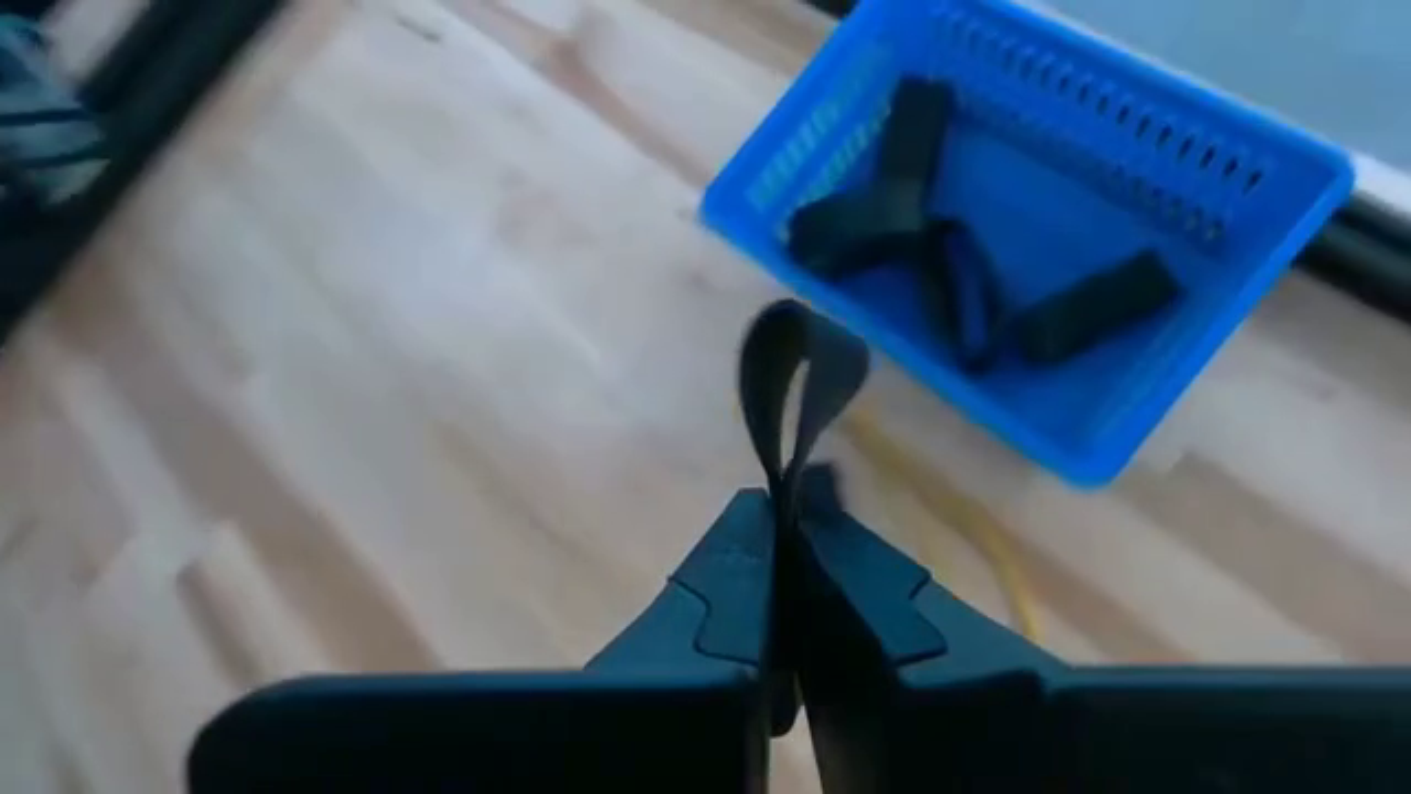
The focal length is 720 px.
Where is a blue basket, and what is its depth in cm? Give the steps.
Position in the image: (1110, 164)
Edges: (825, 45), (1225, 336)
Size in pixels = sqrt((1225 - 825)**2 + (336 - 45)**2) = 495 px
Actual size ~ 15.2 cm
Depth = focal length * actual size / size in pixels = 720 * 15.2 / 495 = 22.1 cm
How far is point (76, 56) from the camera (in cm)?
46.5
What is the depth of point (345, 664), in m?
0.310
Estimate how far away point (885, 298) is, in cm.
27.0
